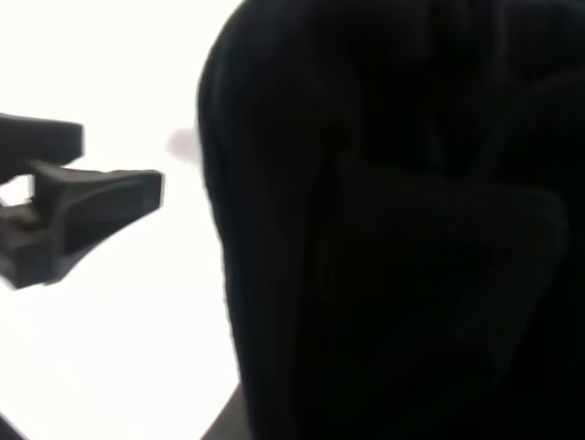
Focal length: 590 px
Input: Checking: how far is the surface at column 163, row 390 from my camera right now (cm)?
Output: 37.9 cm.
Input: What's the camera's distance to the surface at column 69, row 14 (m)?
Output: Maybe 0.369 m.
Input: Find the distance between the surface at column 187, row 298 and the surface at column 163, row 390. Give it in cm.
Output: Looks like 7.1 cm.
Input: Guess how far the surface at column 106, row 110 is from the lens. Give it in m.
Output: About 0.364 m from the camera.
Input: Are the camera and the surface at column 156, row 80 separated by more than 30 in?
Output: no
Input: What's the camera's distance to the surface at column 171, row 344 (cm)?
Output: The camera is 36.9 cm from the surface at column 171, row 344.
